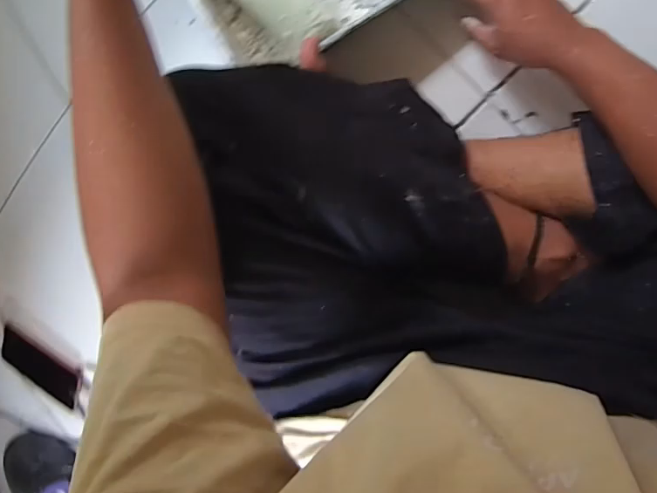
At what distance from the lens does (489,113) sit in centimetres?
57.4

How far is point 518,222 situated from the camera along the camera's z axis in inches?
19.67

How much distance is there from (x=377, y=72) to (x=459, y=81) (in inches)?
3.73

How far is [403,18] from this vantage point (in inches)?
21.86

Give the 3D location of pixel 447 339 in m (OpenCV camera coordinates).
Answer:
(0.104, 0.084, 0.469)

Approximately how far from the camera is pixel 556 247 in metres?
0.498

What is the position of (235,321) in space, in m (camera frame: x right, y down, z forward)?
(-0.078, 0.063, 0.442)

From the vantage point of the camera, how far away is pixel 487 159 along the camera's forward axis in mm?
524

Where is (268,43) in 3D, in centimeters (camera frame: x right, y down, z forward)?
(-7.8, -23.5, 60.5)

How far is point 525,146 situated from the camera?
51.0 cm

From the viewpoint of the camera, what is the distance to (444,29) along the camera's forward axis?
1.861 ft

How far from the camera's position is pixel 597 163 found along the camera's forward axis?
44.4cm

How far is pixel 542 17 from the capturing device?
0.442 metres
